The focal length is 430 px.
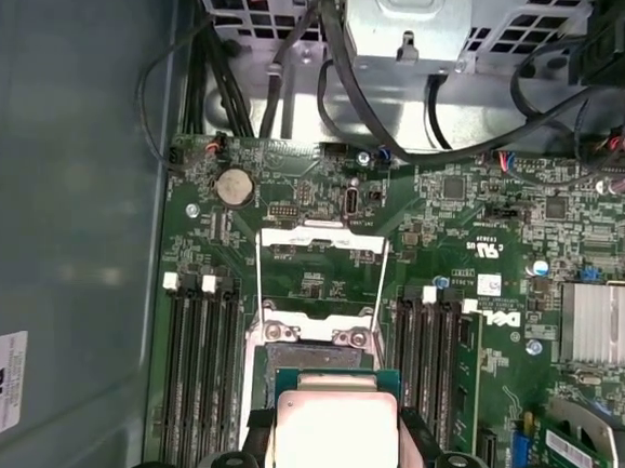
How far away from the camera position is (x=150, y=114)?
223 millimetres

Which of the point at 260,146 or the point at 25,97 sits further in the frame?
the point at 260,146

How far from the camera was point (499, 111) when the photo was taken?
261 mm

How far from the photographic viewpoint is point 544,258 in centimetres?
23.8

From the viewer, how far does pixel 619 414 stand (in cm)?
22.9

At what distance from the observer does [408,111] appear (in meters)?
0.261

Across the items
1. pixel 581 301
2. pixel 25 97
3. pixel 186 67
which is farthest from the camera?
pixel 186 67

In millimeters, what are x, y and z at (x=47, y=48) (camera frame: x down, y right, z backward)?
(-57, -82, -133)

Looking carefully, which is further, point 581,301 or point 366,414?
point 581,301

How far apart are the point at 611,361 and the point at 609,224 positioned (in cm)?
7.5

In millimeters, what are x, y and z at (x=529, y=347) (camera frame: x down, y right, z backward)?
(62, 119, -232)

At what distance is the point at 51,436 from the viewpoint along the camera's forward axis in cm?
15.2

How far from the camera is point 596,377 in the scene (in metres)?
0.230

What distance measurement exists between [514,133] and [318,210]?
4.46 inches

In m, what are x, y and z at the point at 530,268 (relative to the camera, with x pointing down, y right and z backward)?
(0.019, 0.121, -0.237)

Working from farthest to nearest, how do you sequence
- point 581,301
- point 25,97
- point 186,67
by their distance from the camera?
point 186,67
point 581,301
point 25,97

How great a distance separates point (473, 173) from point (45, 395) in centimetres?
22.7

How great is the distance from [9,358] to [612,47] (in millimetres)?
247

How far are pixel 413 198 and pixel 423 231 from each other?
2.0cm

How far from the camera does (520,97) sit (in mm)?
233

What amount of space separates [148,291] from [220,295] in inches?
1.54

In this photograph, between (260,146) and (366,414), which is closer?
(366,414)

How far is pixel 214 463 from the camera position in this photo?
10.4 centimetres
